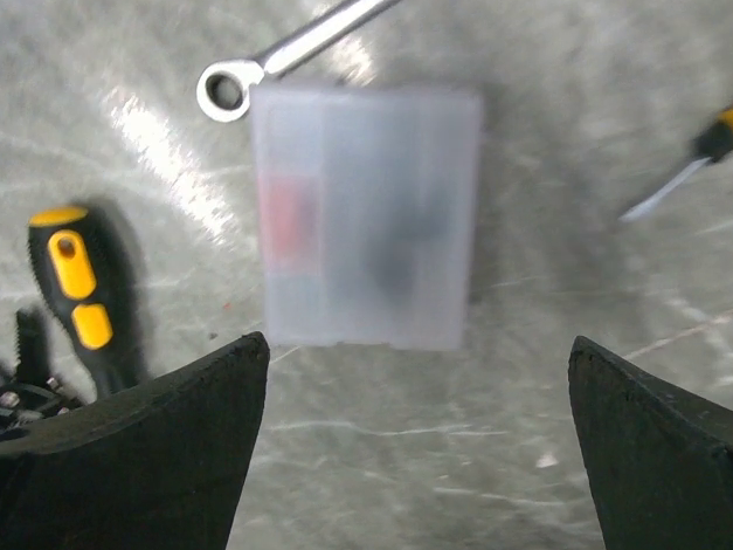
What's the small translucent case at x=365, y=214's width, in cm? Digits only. 8
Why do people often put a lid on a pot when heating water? A lid keeps the heat in, so the water boils sooner.
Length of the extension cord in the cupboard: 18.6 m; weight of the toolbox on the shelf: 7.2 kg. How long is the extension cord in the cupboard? It is 18.6 m long.
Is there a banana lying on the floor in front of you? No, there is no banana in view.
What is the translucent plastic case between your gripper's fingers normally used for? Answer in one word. Storage
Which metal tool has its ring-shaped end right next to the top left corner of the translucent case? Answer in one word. Wrench
